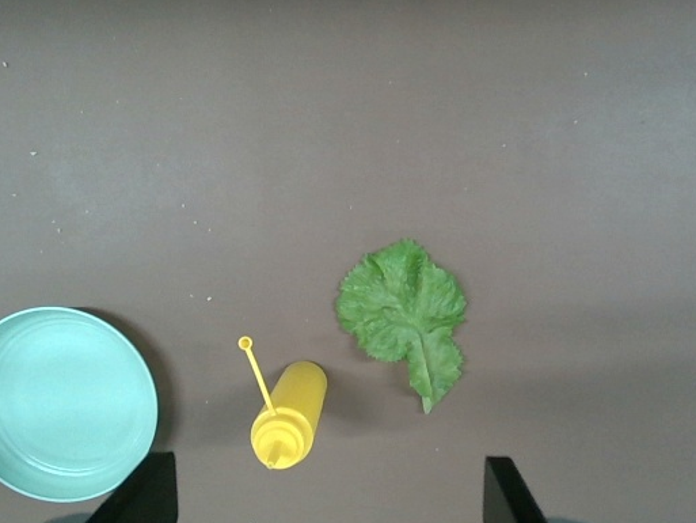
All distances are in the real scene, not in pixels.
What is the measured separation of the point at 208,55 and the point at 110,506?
48.0 centimetres

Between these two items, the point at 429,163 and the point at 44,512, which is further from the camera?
the point at 44,512

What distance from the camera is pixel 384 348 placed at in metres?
0.499

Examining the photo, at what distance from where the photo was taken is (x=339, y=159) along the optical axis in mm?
519

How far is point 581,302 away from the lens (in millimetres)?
517

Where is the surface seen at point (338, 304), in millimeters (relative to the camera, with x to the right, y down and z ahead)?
(-9, 43, 522)

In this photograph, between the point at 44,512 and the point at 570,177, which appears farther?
the point at 44,512

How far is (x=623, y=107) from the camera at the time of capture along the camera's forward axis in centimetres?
50.2

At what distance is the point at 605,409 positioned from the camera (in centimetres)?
52.2

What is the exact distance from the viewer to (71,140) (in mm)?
531

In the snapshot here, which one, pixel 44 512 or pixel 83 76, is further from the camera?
pixel 44 512

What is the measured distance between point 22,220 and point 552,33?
0.556 meters

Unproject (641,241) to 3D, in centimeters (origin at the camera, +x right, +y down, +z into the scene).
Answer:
(29.2, -2.0, 50.9)

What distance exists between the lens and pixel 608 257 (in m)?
0.512

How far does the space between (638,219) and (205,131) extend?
0.436 meters

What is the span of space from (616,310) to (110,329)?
50.2cm

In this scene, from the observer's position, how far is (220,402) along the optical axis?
0.542 m
